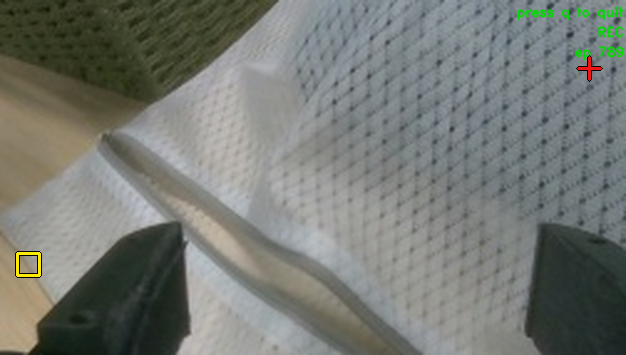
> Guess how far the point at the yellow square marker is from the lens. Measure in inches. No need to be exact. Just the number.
11
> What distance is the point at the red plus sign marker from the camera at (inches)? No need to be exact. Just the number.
7
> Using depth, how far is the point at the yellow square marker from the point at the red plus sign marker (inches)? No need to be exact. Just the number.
11
